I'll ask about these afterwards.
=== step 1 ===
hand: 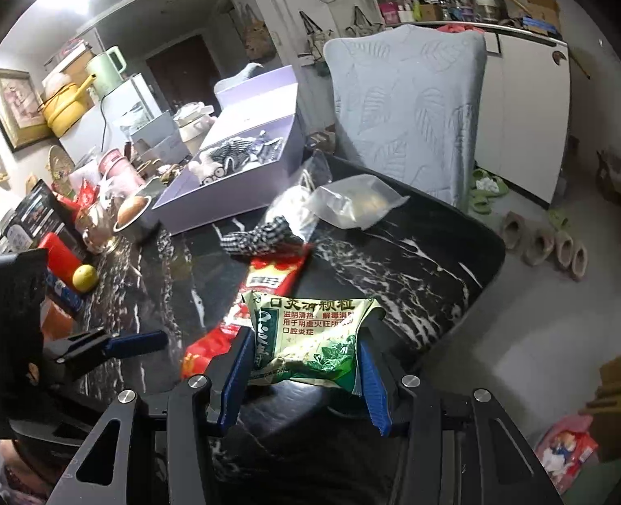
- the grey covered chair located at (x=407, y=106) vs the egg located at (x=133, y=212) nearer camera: the egg
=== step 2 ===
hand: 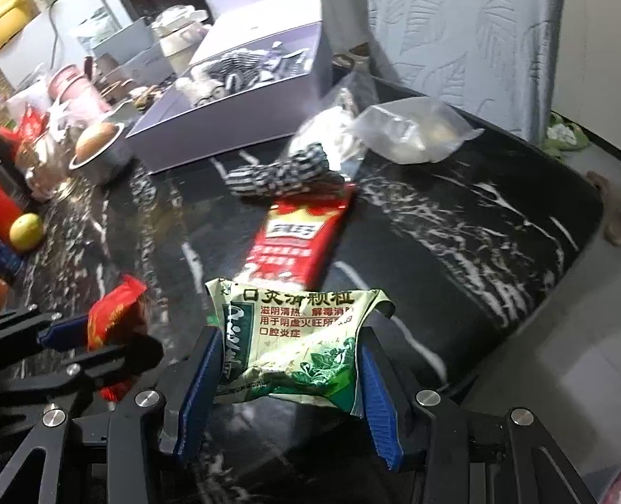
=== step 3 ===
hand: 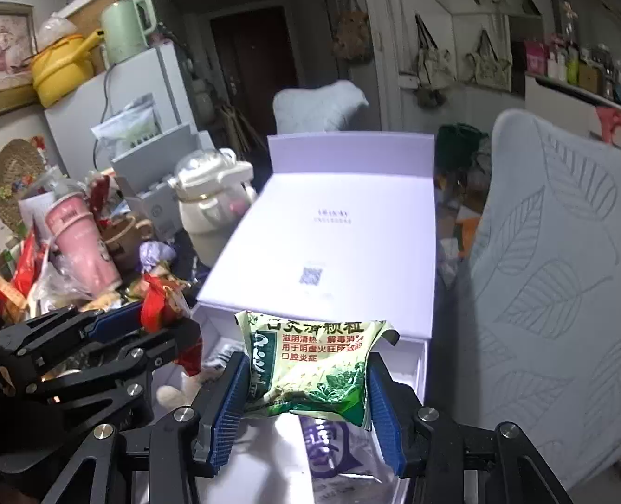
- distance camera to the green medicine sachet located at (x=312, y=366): 11.3 centimeters
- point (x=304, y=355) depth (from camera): 11.7 centimeters
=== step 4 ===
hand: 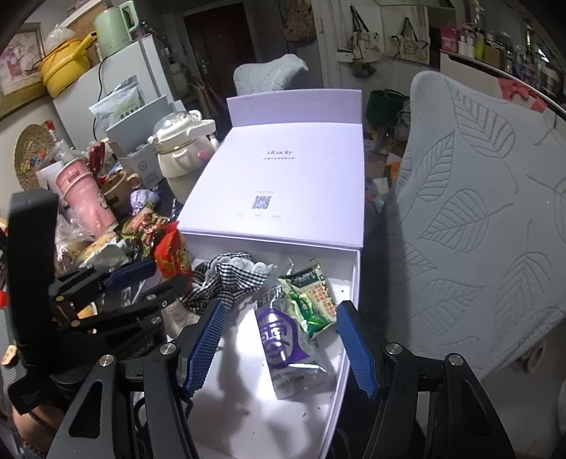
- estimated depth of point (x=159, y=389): 4.9 centimeters
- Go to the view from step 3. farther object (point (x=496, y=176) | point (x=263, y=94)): point (x=263, y=94)
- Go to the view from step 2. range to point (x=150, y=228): 28.6 centimeters
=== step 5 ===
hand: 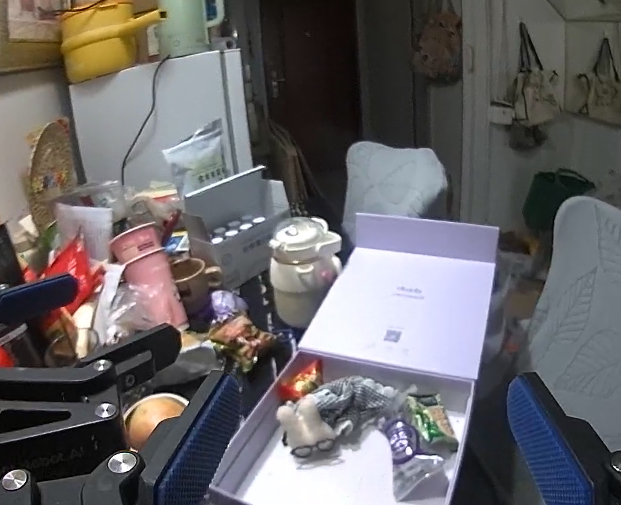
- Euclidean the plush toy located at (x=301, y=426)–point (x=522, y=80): 199.2 centimeters
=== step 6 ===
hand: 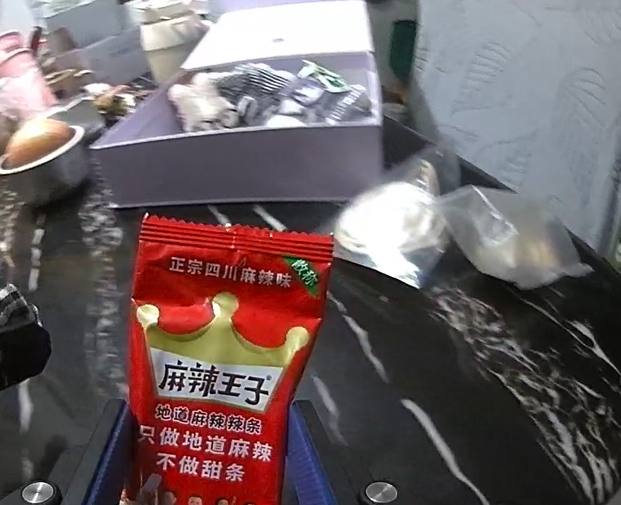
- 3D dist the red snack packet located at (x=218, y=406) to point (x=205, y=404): 0.4 centimeters
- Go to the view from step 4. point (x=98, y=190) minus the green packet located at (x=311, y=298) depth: 15.5 centimeters
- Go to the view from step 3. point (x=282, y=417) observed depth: 21.8 centimeters
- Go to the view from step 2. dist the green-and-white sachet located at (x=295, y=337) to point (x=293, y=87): 23.4 centimeters
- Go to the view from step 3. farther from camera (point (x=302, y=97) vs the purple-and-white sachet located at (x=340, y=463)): point (x=302, y=97)
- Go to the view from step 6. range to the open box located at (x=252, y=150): 29.0 centimeters
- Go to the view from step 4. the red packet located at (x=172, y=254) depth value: 17.9 centimeters
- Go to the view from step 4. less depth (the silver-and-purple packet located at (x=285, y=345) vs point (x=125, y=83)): the silver-and-purple packet located at (x=285, y=345)
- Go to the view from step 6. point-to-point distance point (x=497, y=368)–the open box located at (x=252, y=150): 20.7 centimeters
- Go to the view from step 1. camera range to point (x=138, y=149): 62.1 centimeters
